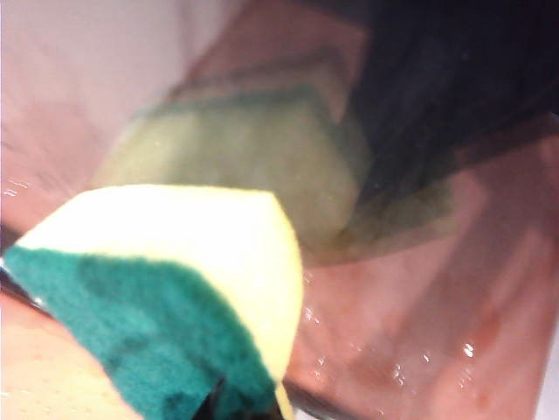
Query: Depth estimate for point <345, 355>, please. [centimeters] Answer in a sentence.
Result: The depth of point <345, 355> is 36.6 cm.
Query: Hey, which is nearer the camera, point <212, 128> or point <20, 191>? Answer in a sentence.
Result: Between point <212, 128> and point <20, 191>, the one closer to the camera is point <20, 191>.
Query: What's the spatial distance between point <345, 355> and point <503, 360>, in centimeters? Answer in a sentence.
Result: Point <345, 355> and point <503, 360> sit about 16.0 cm from each other.
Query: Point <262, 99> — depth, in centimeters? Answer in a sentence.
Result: The photo places point <262, 99> at a depth of 48.9 cm.
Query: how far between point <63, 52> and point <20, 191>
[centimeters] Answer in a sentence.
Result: A string stretched from point <63, 52> to point <20, 191> would measure 18.9 cm.
